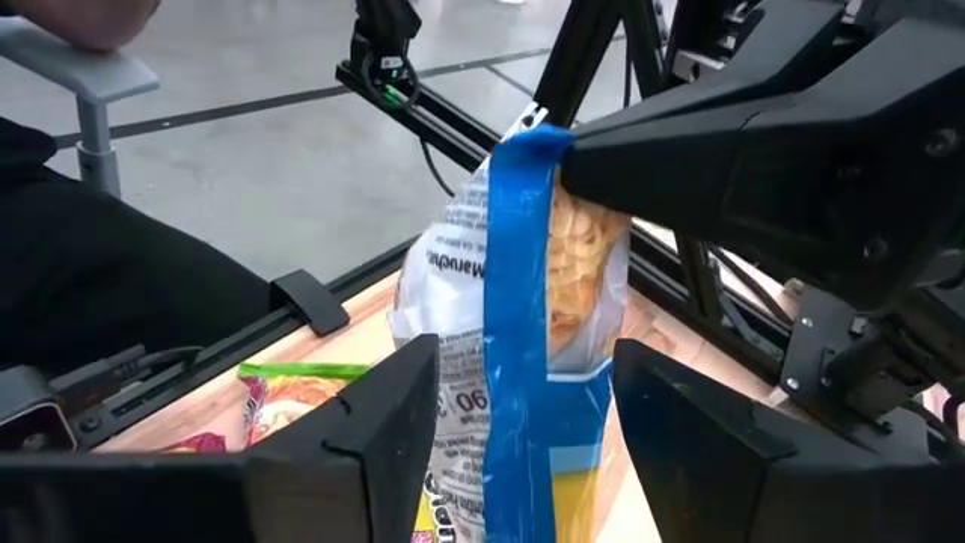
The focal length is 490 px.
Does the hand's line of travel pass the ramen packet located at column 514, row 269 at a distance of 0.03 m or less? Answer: Yes
